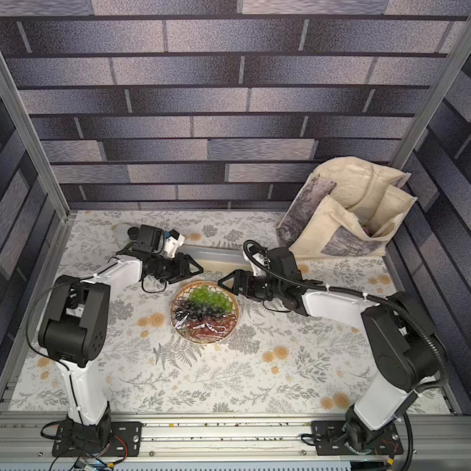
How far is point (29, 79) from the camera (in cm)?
88.5
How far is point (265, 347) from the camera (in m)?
0.900
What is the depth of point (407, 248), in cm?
106.2
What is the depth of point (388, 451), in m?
0.718
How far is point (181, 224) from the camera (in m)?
1.194
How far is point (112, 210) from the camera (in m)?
1.254
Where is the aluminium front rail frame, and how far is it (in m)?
(450, 441), 0.898 m
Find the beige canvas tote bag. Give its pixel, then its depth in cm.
(348, 207), 109.1 cm
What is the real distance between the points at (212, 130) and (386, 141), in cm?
57.4
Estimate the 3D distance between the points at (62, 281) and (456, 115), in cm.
104.6
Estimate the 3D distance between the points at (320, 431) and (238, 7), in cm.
103.9
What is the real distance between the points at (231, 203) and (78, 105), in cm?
62.5
